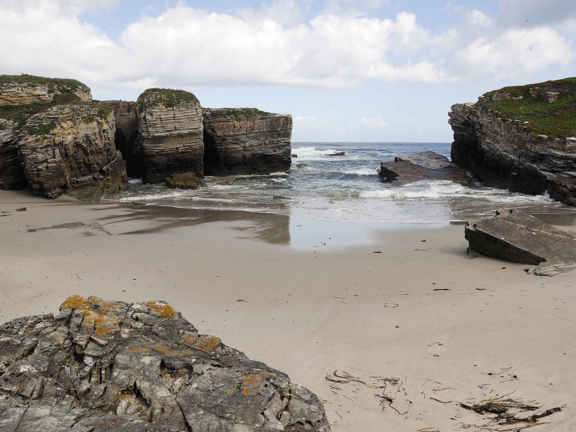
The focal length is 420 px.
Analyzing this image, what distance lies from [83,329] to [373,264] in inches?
221

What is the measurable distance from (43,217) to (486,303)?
12303 mm

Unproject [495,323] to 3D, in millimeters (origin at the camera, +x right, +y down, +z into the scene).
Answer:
(2331, 1211, 4576)

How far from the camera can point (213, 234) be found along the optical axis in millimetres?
10937

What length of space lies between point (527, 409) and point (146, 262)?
651 centimetres

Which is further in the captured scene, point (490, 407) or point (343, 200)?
point (343, 200)

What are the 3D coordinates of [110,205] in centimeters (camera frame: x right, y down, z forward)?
(-671, -42, 1610)

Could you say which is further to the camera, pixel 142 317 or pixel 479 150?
pixel 479 150

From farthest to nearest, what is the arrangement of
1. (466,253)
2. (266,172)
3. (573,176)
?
(266,172), (573,176), (466,253)

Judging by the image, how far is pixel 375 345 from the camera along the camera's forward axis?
4192mm

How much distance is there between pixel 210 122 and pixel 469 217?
17.6 m

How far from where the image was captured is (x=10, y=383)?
2381 mm

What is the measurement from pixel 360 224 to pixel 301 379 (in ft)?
29.7

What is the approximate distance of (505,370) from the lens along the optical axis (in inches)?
141

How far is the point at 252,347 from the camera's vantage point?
4.23 meters

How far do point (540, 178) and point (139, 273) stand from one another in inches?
700

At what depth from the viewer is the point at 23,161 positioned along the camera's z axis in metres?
15.8

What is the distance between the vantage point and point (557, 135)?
17.6 metres

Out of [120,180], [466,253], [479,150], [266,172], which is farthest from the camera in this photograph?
[266,172]

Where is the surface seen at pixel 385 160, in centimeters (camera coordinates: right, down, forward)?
(1179, -671, 4970)

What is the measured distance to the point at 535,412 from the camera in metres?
2.89

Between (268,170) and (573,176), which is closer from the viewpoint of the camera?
(573,176)

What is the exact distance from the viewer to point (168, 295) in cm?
589
